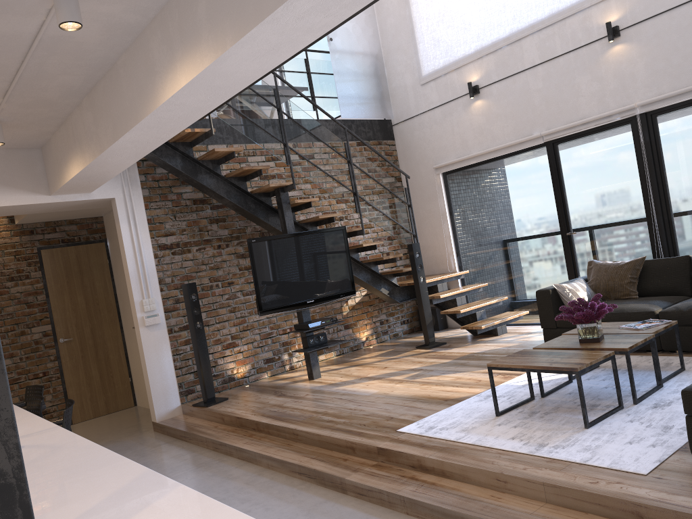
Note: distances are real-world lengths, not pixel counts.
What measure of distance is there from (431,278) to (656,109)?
3.05m

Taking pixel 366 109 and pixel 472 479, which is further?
pixel 366 109

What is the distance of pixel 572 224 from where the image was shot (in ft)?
21.5

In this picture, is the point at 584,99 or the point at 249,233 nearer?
the point at 584,99

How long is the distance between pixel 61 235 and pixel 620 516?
6.69 metres

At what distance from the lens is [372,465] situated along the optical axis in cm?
368

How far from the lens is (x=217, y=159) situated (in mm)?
6014

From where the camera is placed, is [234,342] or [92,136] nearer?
[92,136]

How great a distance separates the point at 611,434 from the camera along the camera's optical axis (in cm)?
322

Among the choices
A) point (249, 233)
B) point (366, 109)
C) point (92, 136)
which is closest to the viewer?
point (92, 136)

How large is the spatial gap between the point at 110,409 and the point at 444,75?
230 inches

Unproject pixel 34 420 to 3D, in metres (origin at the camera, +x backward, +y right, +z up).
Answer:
(-2.74, -1.42, -0.70)

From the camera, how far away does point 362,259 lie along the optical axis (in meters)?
7.76

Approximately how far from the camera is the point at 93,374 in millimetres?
7262

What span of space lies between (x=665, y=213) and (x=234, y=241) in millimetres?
4404

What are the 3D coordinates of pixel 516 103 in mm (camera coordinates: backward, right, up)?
(-6762, 1926, 1862)

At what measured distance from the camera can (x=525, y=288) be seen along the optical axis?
7122mm

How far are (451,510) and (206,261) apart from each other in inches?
167

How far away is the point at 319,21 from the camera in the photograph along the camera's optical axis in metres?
2.60

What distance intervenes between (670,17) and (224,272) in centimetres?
497

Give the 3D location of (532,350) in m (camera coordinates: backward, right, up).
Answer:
(-4.02, 1.25, -0.55)

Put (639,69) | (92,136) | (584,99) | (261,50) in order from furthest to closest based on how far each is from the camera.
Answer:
(584,99) → (639,69) → (92,136) → (261,50)

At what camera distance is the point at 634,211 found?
6.02 metres
